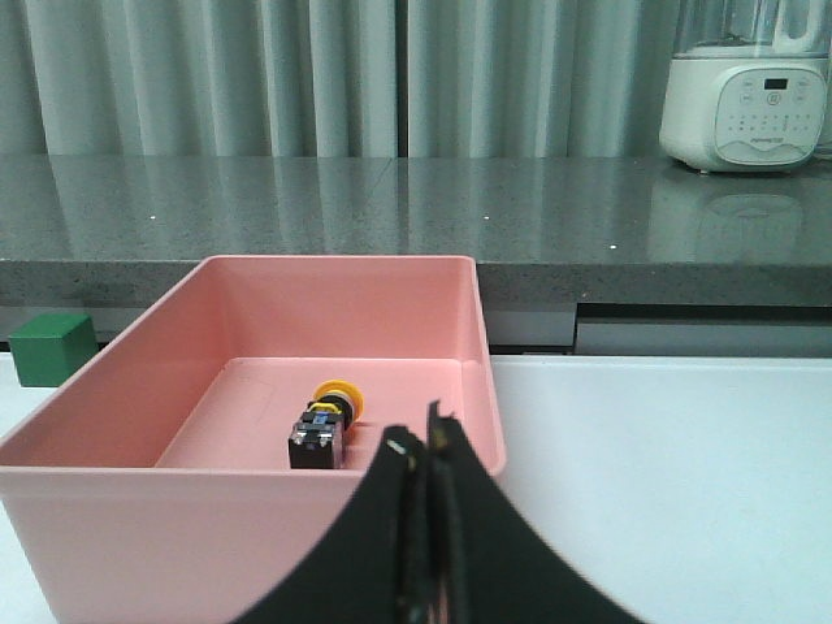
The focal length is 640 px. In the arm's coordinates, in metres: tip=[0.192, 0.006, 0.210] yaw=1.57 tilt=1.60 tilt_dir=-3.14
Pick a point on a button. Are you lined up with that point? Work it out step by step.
Button: at (325, 423)
Where the gripper would land if lowered straight down: below the picture
Offset right in the picture ~ -0.069 m
Offset up in the picture ~ 0.275 m
Picture right, in the arm's axes = (cos(yaw), sin(yaw)) = (cos(1.57), sin(1.57)) = (0.001, 1.000)
Picture up, in the arm's axes = (-sin(yaw), cos(yaw)) = (-1.000, 0.001)
Move = offset right * picture right + offset up * picture up = -0.069 * (0.001, 1.000) + 0.275 * (-1.000, 0.001) = (-0.275, -0.069) m
Goal = tip + move = (0.192, 0.006) + (-0.275, -0.069) = (-0.083, -0.063) m
Distance to move = sqrt((-0.275)**2 + (-0.069)**2) = 0.284 m
Lined up (within 0.02 m)? 0.284 >= 0.02, so no
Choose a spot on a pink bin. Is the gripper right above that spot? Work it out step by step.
Pink bin: at (78, 521)
Where the gripper would land if lowered straight down: below the picture
Offset right in the picture ~ -0.161 m
Offset up in the picture ~ 0.144 m
Picture right, in the arm's axes = (cos(yaw), sin(yaw)) = (cos(1.57), sin(1.57)) = (0.001, 1.000)
Picture up, in the arm's axes = (-sin(yaw), cos(yaw)) = (-1.000, 0.001)
Move = offset right * picture right + offset up * picture up = -0.161 * (0.001, 1.000) + 0.144 * (-1.000, 0.001) = (-0.144, -0.161) m
Goal = tip + move = (0.192, 0.006) + (-0.144, -0.161) = (0.048, -0.155) m
Distance to move = sqrt((-0.144)**2 + (-0.161)**2) = 0.216 m
Lined up (within 0.02 m)? 0.216 >= 0.02, so no
